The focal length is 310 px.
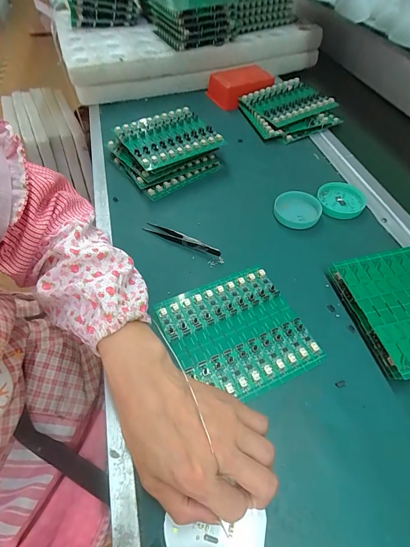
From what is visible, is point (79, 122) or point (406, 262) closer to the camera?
point (406, 262)

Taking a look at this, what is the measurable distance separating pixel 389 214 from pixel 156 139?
0.37 metres

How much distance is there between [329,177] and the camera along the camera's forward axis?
0.49 meters

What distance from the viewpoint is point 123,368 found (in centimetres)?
23.9

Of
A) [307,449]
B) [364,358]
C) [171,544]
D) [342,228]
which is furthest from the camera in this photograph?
[342,228]

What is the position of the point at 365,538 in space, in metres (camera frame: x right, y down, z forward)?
(0.121, 0.198, 0.229)

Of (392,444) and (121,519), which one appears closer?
(121,519)

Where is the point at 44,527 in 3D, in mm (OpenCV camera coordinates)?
(-182, 288, 347)

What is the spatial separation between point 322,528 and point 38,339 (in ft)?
1.19

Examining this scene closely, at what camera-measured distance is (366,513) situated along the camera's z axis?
23.9 cm

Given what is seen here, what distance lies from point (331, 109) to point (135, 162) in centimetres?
42.0

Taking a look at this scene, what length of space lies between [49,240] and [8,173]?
0.217 ft

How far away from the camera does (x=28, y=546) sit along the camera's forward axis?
340mm

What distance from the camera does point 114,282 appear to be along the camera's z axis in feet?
0.88

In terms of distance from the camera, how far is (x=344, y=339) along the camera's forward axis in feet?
1.07

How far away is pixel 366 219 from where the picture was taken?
43.9 centimetres

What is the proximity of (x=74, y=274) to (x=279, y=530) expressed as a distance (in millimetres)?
268

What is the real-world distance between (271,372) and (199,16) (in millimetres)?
732

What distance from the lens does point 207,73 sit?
0.66m

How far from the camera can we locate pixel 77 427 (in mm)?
376

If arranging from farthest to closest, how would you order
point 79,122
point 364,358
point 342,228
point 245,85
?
point 79,122 > point 245,85 > point 342,228 > point 364,358

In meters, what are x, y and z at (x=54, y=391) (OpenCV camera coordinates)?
(-0.181, 0.142, 0.368)

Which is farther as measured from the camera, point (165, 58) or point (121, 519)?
point (165, 58)
